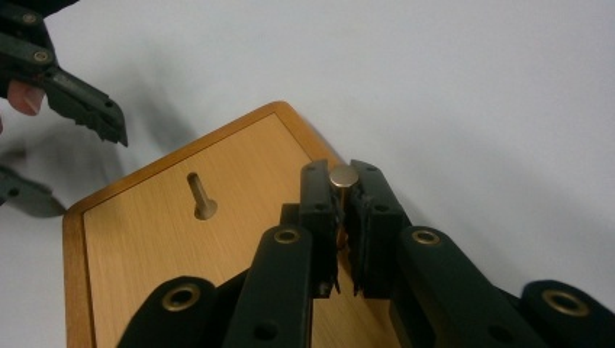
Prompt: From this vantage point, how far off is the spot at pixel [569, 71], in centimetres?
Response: approximately 16.2 cm

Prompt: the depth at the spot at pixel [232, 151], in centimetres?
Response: approximately 15.9 cm

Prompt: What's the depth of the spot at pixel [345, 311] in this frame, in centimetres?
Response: approximately 9.0 cm

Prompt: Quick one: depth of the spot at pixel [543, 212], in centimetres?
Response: approximately 12.8 cm

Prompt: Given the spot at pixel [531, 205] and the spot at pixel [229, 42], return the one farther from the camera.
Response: the spot at pixel [229, 42]

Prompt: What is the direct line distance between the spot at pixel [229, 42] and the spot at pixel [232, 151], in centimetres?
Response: approximately 13.2 cm

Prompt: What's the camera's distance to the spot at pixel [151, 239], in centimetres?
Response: approximately 12.2 cm

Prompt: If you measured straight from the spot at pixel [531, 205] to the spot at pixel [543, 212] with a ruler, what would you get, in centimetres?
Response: approximately 0.5 cm

